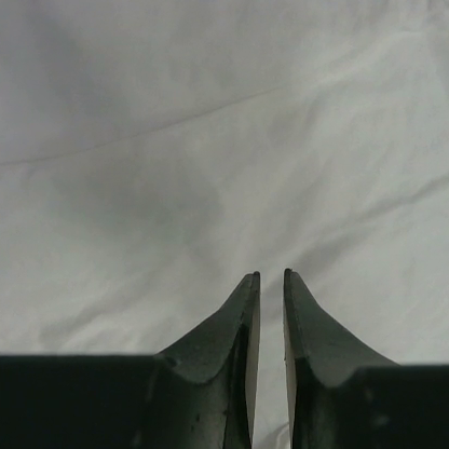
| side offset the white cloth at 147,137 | left 47 mm |
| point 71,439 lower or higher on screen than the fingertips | lower |
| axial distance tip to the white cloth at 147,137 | 50 mm |
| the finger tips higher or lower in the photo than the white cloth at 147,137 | lower |
